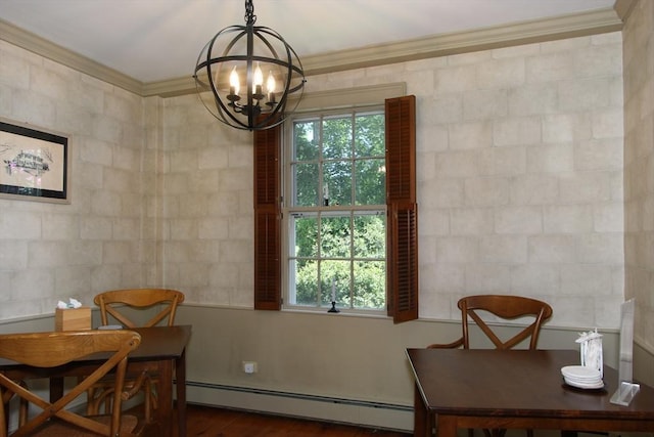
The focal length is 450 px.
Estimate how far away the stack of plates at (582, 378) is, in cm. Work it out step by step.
Edge pixels: (561, 373), (603, 381)
True span ≈ 17.1 cm
Apparent span = √((603 - 561)² + (381 - 373)²) = 43 px
Distance from the camera = focal length · true span / apparent span = 450 · 17.1 / 43 = 179.0 cm
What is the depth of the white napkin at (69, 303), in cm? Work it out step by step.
Edge pixels: (56, 305), (82, 304)
True span ≈ 14.2 cm
Apparent span = √((82 - 56)² + (305 - 304)²) = 26 px
Distance from the camera = focal length · true span / apparent span = 450 · 14.2 / 26 = 245.8 cm
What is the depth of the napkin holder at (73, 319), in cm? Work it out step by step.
Edge pixels: (54, 320), (91, 318)
True span ≈ 20.5 cm
Apparent span = √((91 - 54)² + (320 - 318)²) = 37 px
Distance from the camera = focal length · true span / apparent span = 450 · 20.5 / 37 = 249.3 cm
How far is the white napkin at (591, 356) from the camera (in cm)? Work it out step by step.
Edge pixels: (599, 333), (601, 377)
True span ≈ 18.5 cm
Apparent span = √((601 - 599)² + (377 - 333)²) = 44 px
Distance from the camera = focal length · true span / apparent span = 450 · 18.5 / 44 = 189.2 cm
